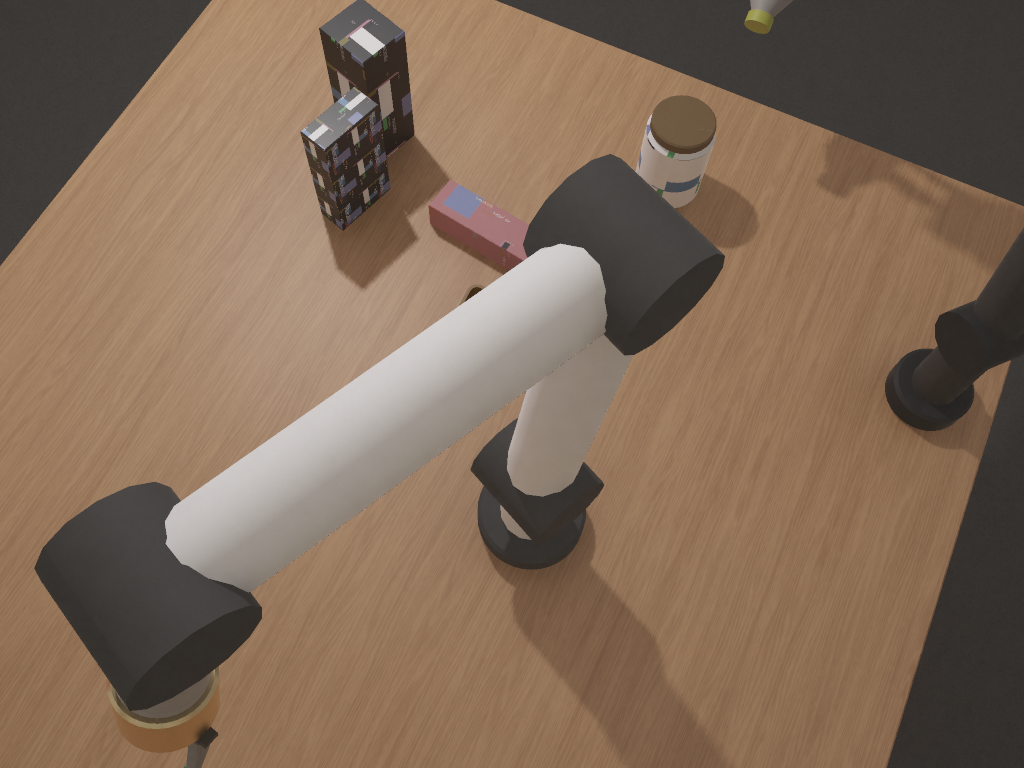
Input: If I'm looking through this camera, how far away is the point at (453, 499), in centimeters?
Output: 112.4 cm.
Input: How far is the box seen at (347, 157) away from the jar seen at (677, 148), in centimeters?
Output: 38.2 cm.
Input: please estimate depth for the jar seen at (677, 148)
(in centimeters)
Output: 117.2 cm.
